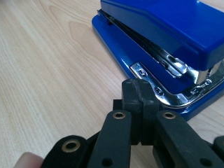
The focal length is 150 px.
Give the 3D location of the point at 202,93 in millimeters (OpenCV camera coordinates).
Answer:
(56, 6, 90)

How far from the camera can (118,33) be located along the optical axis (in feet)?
0.459

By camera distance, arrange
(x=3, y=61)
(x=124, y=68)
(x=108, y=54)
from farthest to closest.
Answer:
(x=3, y=61) → (x=108, y=54) → (x=124, y=68)

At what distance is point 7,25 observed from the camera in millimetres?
219

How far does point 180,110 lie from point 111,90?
0.177 ft

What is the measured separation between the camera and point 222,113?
3.65 inches

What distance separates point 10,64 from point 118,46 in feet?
0.400

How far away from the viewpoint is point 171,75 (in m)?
0.100

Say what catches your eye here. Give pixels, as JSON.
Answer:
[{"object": "stapler", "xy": [170, 45]}]

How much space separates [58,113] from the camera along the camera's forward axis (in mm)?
124

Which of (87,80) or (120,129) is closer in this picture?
(120,129)

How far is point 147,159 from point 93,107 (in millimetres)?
54

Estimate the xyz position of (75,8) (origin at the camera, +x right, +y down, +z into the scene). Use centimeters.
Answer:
(-4.7, -9.9, 20.1)

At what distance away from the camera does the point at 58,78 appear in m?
0.144

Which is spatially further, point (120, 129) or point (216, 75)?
point (216, 75)

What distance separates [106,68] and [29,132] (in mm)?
79

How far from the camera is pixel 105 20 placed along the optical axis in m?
0.152

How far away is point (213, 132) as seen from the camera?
8.9 cm
